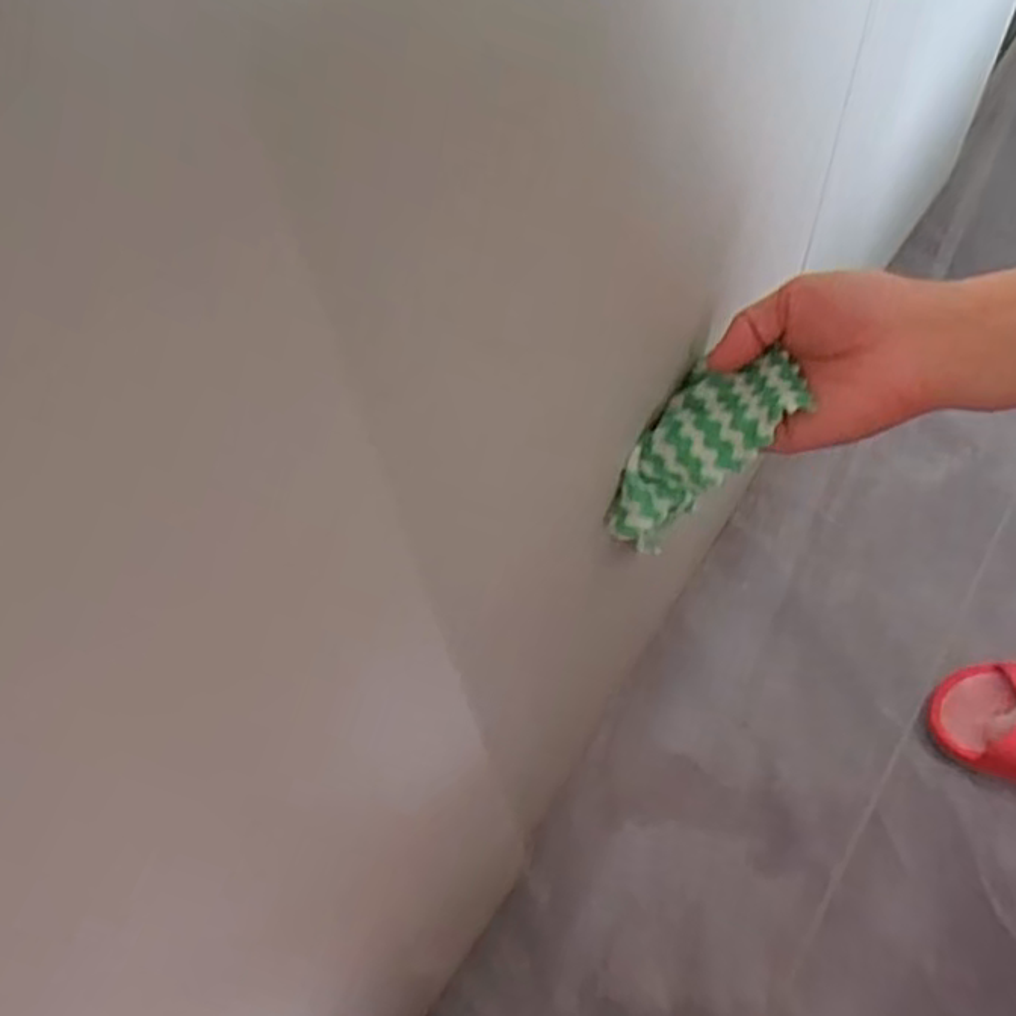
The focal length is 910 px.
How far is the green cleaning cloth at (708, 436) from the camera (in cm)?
43.9
